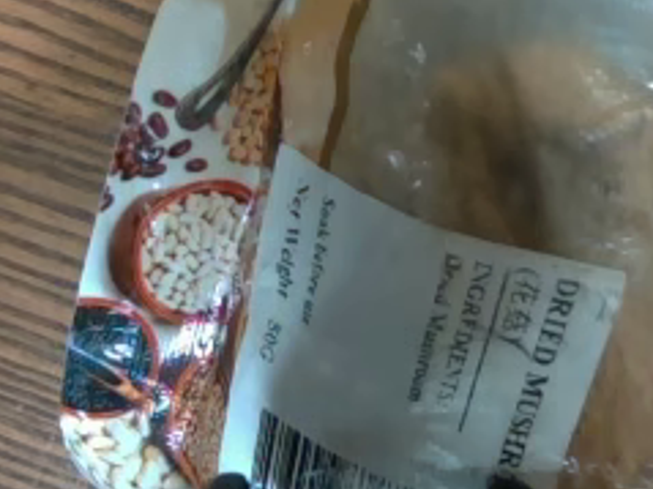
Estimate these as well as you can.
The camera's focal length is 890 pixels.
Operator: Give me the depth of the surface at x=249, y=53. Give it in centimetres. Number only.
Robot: 11.3
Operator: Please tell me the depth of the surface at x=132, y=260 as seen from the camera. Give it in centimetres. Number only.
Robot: 12.0
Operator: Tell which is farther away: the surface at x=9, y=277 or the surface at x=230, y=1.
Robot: surface at x=9, y=277
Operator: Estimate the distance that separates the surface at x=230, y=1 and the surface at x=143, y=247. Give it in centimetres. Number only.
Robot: 3.4
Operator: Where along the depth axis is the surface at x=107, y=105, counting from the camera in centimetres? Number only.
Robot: 13.0
